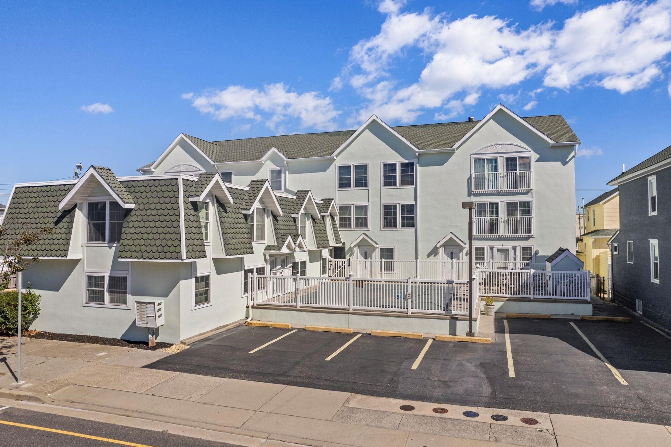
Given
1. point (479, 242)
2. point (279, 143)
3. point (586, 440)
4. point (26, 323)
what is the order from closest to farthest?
point (586, 440) → point (26, 323) → point (479, 242) → point (279, 143)

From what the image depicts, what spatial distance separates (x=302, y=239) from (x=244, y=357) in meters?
10.8

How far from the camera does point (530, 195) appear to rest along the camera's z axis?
28455 millimetres

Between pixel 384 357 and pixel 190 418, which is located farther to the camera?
pixel 384 357

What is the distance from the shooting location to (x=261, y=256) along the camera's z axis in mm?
20235

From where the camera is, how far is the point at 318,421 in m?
9.11

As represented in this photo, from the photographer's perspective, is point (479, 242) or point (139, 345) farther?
point (479, 242)

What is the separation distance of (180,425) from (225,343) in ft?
20.2

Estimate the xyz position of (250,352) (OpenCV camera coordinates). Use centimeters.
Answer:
(-273, 418, 1417)

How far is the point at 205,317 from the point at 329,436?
30.0 ft

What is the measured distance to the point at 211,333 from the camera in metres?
16.5

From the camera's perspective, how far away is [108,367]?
1266cm

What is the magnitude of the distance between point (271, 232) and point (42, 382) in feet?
37.1

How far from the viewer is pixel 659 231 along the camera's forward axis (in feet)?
59.1

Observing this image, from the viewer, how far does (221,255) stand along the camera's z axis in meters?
16.6

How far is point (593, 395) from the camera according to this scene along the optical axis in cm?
1031

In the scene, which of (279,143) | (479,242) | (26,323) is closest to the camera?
(26,323)

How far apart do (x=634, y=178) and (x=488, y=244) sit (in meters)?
9.92

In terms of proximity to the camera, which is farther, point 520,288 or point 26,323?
point 520,288

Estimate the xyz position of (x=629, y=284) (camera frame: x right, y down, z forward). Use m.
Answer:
(14.90, 3.06, 22.08)

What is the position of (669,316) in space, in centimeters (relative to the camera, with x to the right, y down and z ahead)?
(1282, 358, 1674)

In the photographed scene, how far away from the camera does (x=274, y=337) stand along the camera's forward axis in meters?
16.3

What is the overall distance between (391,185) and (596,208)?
62.5 feet
